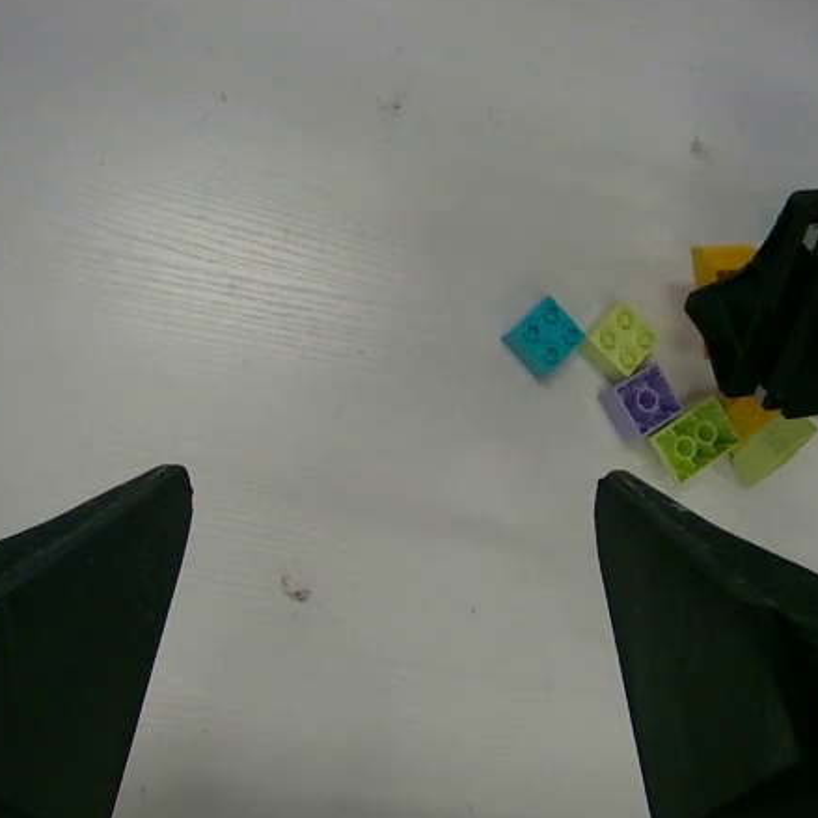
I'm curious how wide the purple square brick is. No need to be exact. Roughly 4 centimeters
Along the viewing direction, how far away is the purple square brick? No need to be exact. Roughly 41 centimeters
